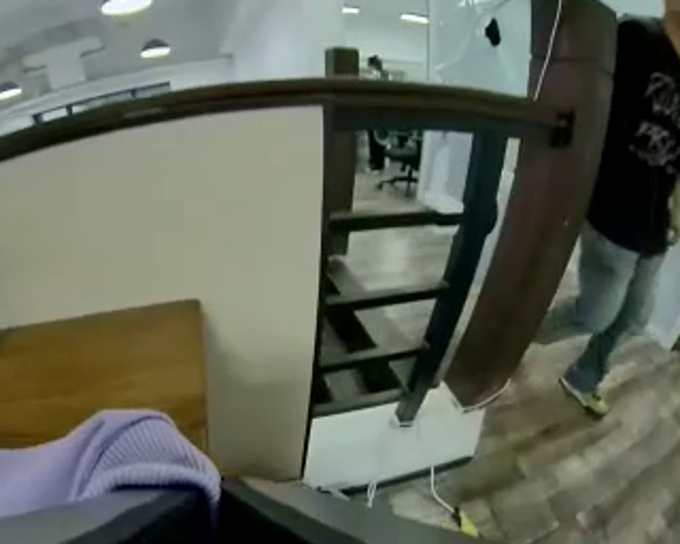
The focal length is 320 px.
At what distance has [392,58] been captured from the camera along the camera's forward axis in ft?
9.396

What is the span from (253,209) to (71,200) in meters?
0.238

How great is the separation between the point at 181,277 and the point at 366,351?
504mm

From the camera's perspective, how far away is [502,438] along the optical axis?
3.602 feet

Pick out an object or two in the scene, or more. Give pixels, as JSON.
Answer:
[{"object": "person", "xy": [644, 177]}]

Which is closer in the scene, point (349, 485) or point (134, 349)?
point (134, 349)

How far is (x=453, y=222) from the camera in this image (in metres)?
0.666

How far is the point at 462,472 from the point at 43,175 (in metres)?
1.275

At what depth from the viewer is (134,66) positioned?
391.0 cm

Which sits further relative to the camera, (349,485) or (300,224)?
(349,485)

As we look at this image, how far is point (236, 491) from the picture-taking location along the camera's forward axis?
8.2 cm

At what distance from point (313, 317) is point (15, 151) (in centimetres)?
49.3

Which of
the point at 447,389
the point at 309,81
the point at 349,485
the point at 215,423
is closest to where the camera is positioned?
the point at 309,81

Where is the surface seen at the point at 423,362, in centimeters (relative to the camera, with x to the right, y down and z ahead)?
(22.5, 22.7, 85.3)

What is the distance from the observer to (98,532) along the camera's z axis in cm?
4.4

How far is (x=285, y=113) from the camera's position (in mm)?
379

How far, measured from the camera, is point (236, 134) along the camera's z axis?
0.365 m

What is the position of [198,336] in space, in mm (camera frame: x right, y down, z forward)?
(-170, 78, 361)
